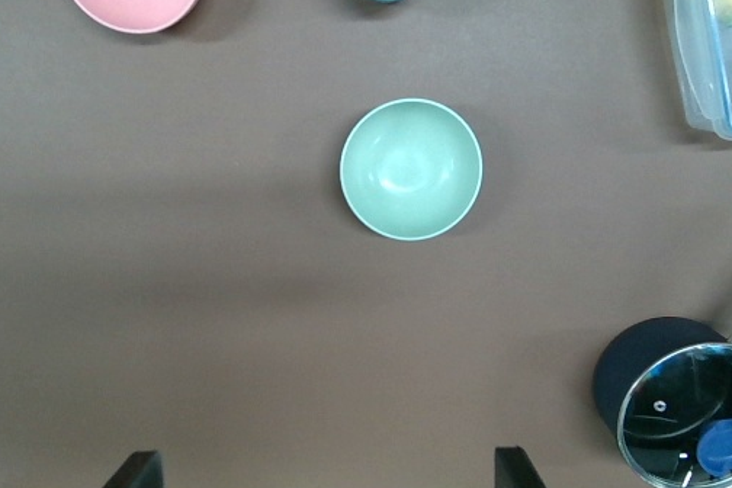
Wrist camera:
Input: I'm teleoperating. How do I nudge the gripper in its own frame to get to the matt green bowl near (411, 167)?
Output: right by 0.059 metres; up by 0.096 metres; forward by 0.426 metres
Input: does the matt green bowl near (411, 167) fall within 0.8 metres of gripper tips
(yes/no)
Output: yes
